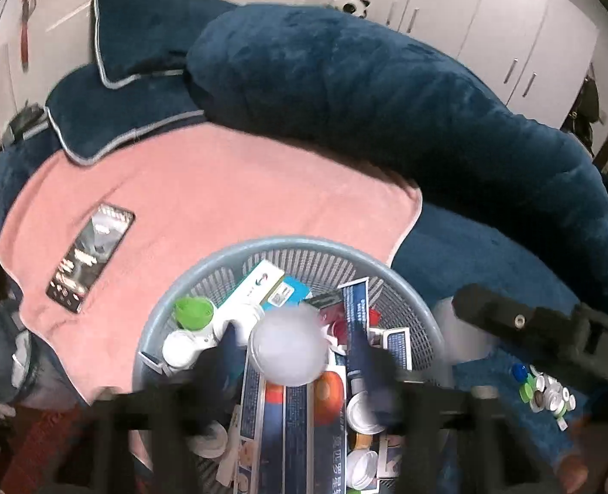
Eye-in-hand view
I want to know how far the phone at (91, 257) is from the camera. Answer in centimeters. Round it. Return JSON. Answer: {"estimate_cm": 25}
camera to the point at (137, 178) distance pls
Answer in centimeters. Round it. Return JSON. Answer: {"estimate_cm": 35}
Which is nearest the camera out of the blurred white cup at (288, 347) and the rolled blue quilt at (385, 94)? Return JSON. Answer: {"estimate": "blurred white cup"}
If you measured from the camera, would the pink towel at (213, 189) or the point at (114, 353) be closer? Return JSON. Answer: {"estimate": "point at (114, 353)"}
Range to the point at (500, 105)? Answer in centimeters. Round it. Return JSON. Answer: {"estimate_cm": 36}
